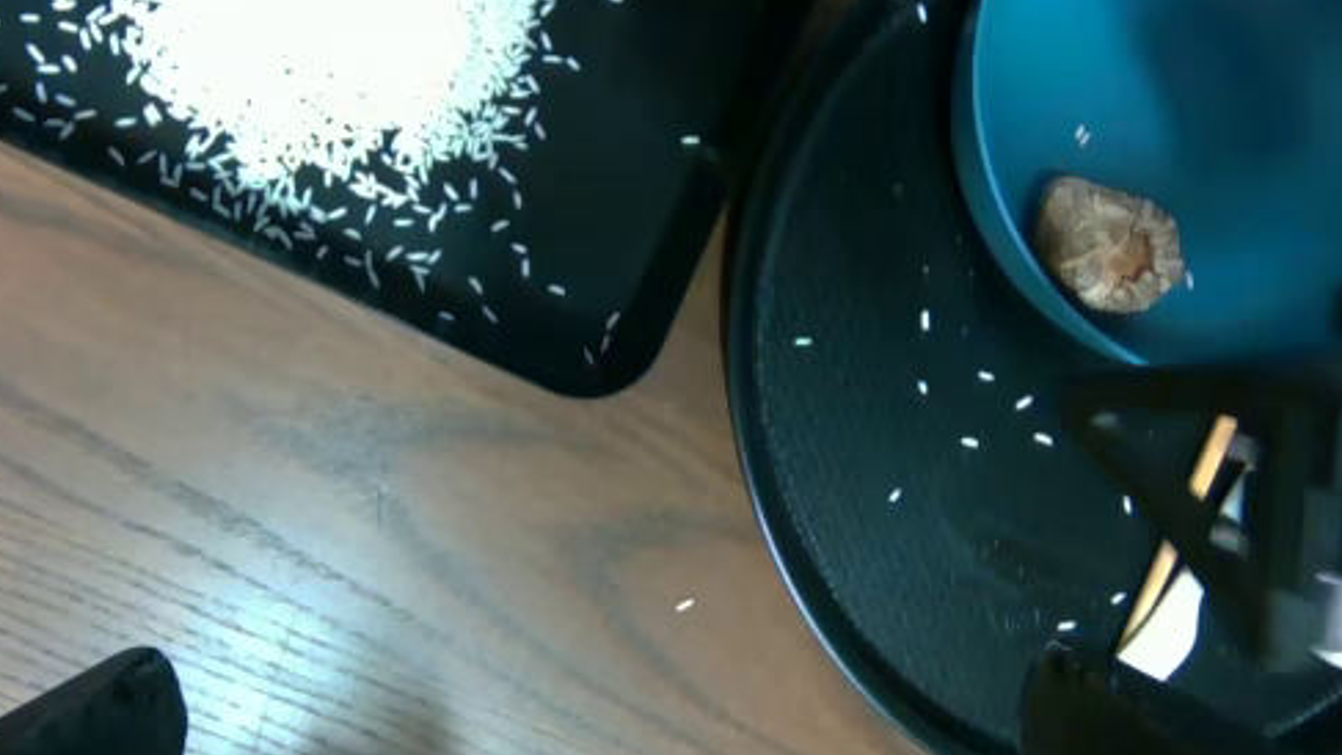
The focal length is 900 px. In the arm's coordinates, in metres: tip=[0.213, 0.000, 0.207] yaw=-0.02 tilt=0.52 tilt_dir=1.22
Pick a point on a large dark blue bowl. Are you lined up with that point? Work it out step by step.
Large dark blue bowl: pixel (1224, 20)
Where the gripper would land: (487, 491)
Gap right in the picture ≈ 0.281 m
Gap up in the picture ≈ 0.183 m
Picture right, in the arm's axes = (cos(yaw), sin(yaw)) = (cos(-0.02), sin(-0.02)) = (1.000, -0.020)
Picture up, in the arm's axes = (-sin(yaw), cos(yaw)) = (0.020, 1.000)
Move = gap right × picture right + gap up × picture up = 0.281 × (1.000, -0.020) + 0.183 × (0.020, 1.000) = (0.285, 0.177) m
Goal = tip + move = (0.213, 0.000) + (0.285, 0.177) = (0.498, 0.177) m
Length of the move = √(0.285² + 0.177²) = 0.335 m
Lined up (within 0.02 m)? 0.335 ≥ 0.02, so no
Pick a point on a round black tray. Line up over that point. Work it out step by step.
Round black tray: pixel (963, 552)
Where the gripper would land: (487, 491)
Gap right in the picture ≈ 0.177 m
Gap up in the picture ≈ -0.023 m
Picture right, in the arm's axes = (cos(yaw), sin(yaw)) = (cos(-0.02), sin(-0.02)) = (1.000, -0.020)
Picture up, in the arm's axes = (-sin(yaw), cos(yaw)) = (0.020, 1.000)
Move = gap right × picture right + gap up × picture up = 0.177 × (1.000, -0.020) + (-0.023) × (0.020, 1.000) = (0.177, -0.027) m
Goal = tip + move = (0.213, 0.000) + (0.177, -0.027) = (0.390, -0.027) m
Length of the move = √(0.177² + (-0.027)²) = 0.179 m
Already lined up (within 0.02 m)? 0.179 ≥ 0.02, so no
